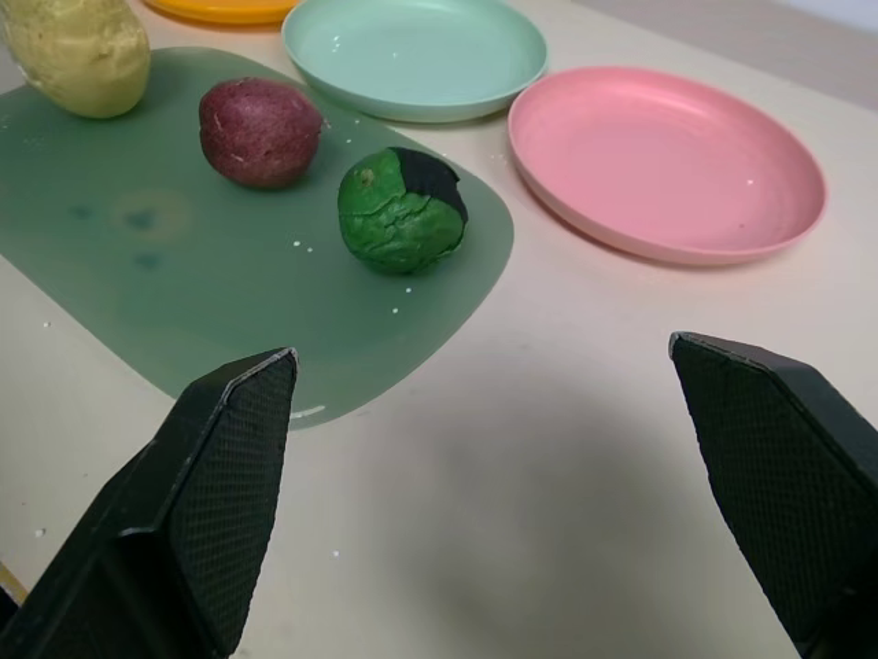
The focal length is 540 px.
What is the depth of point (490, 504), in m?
0.204
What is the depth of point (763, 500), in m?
0.075
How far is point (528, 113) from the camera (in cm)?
36.7
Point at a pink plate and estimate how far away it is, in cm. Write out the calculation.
Location: (666, 168)
Edges: (509, 121), (820, 214)
Span in pixels = sqrt((820 - 509)**2 + (214 - 121)**2) = 325 px
Physical span ~ 18.9 cm
Depth = focal length * physical span / span in pixels = 540 * 18.9 / 325 = 31.4 cm
